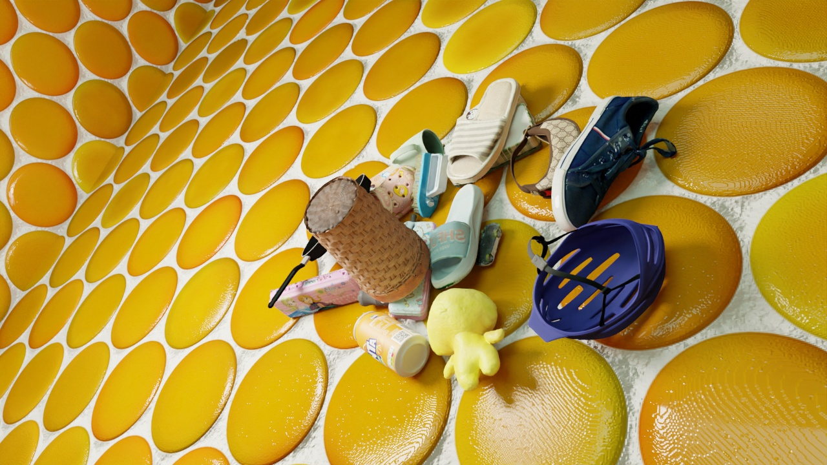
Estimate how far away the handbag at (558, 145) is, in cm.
111.2
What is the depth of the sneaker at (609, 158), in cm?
100.6
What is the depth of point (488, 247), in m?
1.095
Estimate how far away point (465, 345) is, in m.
0.939
